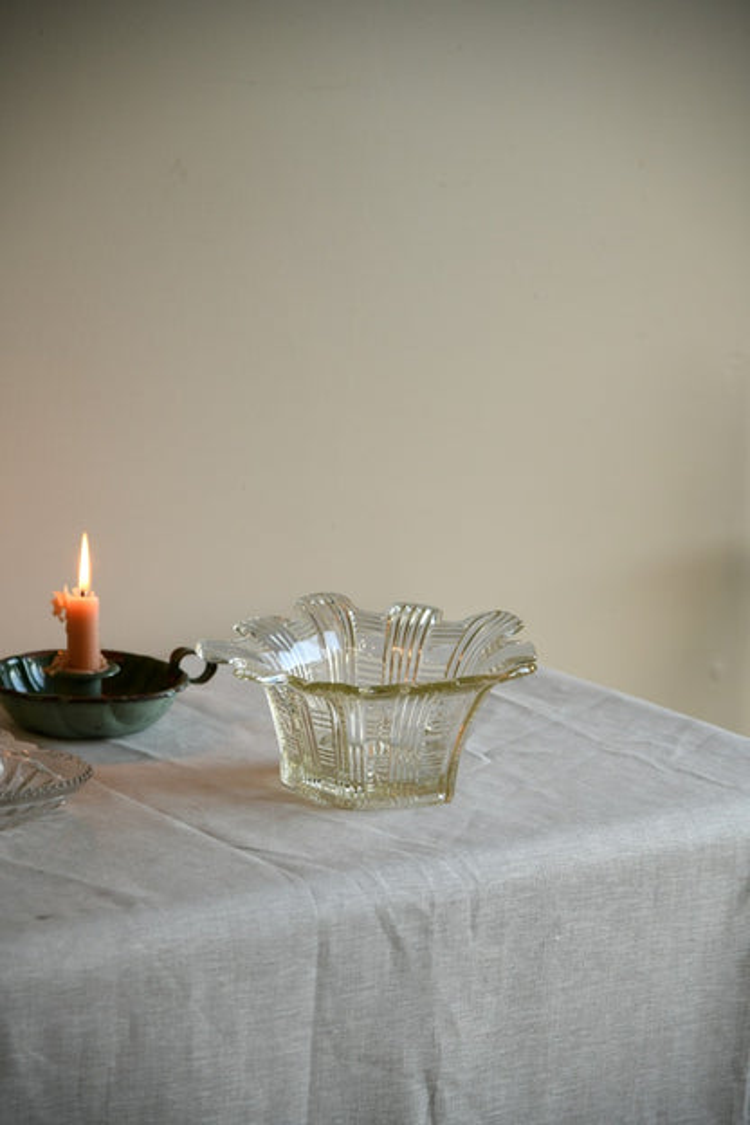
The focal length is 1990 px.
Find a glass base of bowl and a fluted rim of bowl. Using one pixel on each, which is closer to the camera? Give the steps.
Glass base of bowl: at (361, 790), depth ≈ 122.3 cm
Fluted rim of bowl: at (374, 648), depth ≈ 139.6 cm
Compare the depths: 122.3 < 139.6
Closer to the camera: glass base of bowl
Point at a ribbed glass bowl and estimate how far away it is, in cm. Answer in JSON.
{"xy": [374, 695], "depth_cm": 119.2}
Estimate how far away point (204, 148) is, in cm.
181.5
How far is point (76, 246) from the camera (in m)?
1.767
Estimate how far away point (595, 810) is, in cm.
121.3
